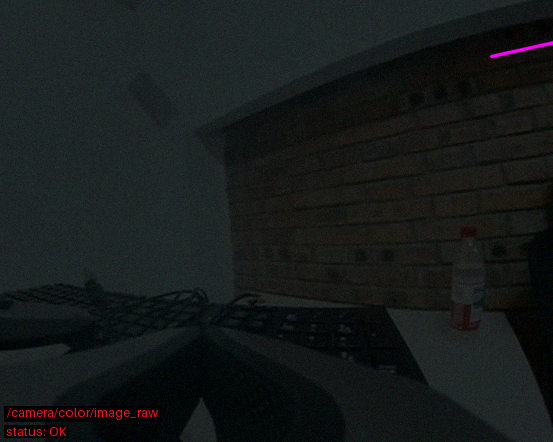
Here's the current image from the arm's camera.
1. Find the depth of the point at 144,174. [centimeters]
Around 90.6 centimetres.
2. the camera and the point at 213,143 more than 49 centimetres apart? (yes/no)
yes
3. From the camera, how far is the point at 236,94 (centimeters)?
Around 83.2 centimetres.
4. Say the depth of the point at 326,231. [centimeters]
That's 84.8 centimetres.
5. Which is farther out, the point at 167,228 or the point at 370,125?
The farther one is the point at 167,228.
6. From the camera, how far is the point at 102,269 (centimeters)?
Somewhere near 72.5 centimetres.
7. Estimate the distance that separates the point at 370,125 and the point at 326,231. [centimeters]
About 36.5 centimetres apart.
